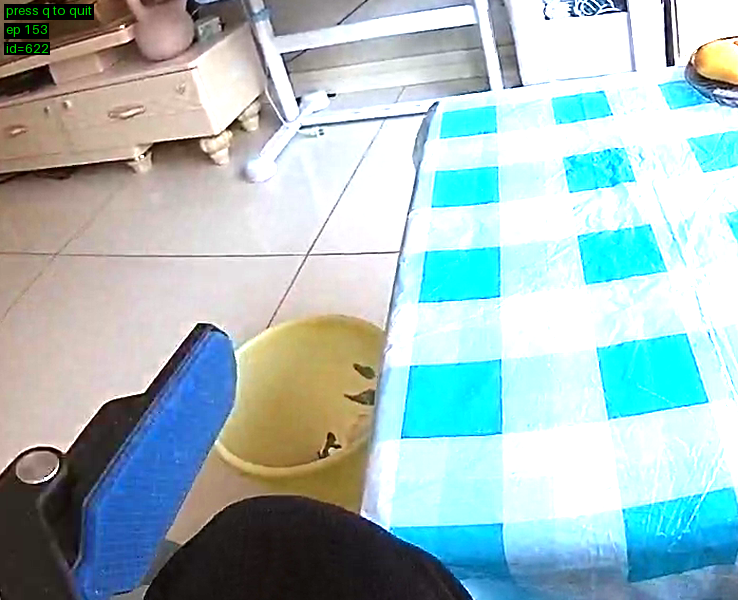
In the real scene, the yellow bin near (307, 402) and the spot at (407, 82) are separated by 126.2cm, point to point.
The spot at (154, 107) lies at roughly 164.3cm from the camera.
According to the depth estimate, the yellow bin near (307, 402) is 79.2cm from the camera.
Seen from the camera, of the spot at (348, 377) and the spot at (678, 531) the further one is the spot at (348, 377).
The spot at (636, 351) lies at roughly 35.2cm from the camera.
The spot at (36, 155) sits 194.5cm from the camera.
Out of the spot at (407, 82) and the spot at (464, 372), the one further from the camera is the spot at (407, 82).
